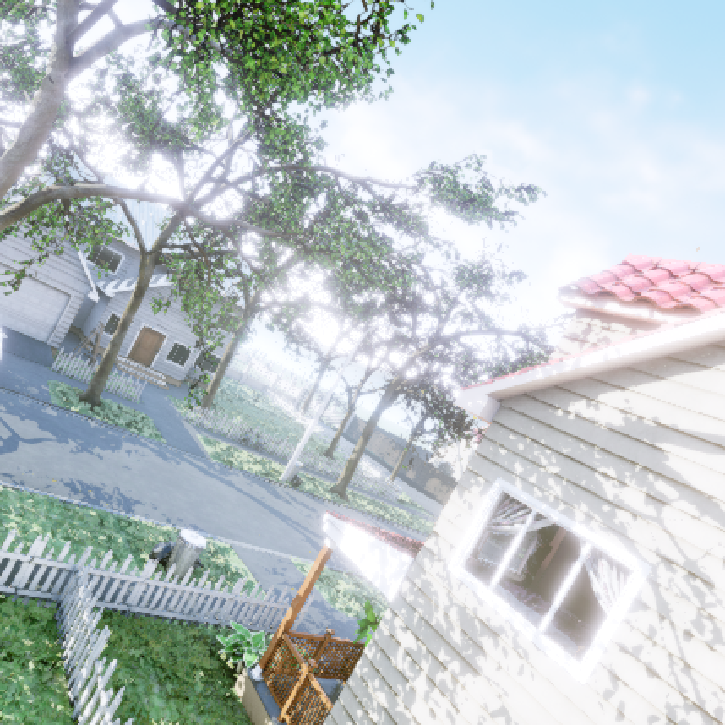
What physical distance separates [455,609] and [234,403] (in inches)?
1257

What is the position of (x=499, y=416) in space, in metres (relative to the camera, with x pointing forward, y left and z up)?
(7.78, -1.84, -0.76)

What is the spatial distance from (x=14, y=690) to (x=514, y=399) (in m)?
7.71

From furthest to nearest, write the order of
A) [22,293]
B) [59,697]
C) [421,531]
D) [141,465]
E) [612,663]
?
1. [421,531]
2. [22,293]
3. [141,465]
4. [59,697]
5. [612,663]

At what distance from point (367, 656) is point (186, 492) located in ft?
36.6

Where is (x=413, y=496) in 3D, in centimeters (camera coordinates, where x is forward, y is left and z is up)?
(4251, -364, -1038)

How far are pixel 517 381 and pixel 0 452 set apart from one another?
1254 centimetres

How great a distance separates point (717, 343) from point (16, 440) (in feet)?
50.6

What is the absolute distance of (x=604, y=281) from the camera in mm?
8168

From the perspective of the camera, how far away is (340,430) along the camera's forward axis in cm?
3664

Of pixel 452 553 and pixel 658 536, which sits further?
pixel 452 553

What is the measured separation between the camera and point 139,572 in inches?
434

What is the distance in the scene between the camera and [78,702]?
673cm

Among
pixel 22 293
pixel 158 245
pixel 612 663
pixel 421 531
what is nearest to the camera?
pixel 612 663

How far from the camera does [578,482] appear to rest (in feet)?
22.0

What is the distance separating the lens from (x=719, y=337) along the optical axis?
20.5 feet

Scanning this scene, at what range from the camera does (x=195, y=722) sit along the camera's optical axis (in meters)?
7.87

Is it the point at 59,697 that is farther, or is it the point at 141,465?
the point at 141,465

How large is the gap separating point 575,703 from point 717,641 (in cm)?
149

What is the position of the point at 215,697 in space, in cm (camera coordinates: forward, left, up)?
(864, 246, -554)

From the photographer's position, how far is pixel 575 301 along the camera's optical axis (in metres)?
8.08

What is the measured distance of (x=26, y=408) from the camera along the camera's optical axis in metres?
16.3

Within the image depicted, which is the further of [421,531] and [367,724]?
[421,531]
